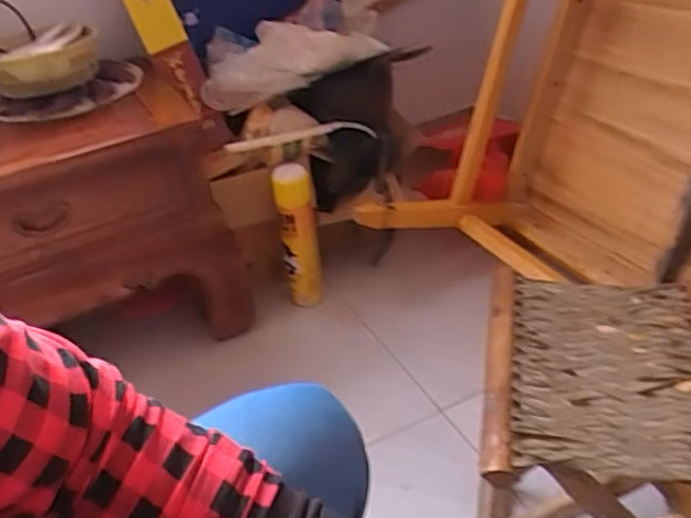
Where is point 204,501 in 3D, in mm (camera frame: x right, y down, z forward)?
(-72, 122, 335)

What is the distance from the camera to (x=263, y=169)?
1.234m

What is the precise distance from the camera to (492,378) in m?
0.705

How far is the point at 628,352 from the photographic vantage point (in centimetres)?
73.3

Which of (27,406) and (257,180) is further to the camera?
(257,180)

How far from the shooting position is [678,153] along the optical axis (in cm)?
108.9

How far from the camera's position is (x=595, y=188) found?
48.11 inches

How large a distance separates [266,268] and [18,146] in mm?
505

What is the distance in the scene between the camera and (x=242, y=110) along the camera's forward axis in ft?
4.247

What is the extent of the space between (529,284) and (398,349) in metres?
0.433

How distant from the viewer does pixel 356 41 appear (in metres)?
1.297

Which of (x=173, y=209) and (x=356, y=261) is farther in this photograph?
(x=356, y=261)

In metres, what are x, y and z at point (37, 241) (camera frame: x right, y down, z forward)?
(-0.493, -0.029, 1.031)

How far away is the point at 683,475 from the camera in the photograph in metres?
0.601

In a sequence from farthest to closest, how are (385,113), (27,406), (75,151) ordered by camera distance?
(385,113)
(75,151)
(27,406)

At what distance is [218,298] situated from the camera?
1196mm

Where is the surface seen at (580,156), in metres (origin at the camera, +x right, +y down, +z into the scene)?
(0.424, -0.187, 1.234)

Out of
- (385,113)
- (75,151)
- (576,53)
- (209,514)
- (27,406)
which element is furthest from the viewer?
(385,113)

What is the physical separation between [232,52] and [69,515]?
1.130m

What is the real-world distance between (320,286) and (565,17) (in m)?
0.663

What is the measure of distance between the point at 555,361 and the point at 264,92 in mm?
790

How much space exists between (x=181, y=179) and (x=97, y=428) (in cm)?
79.8

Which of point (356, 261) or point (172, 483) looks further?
point (356, 261)
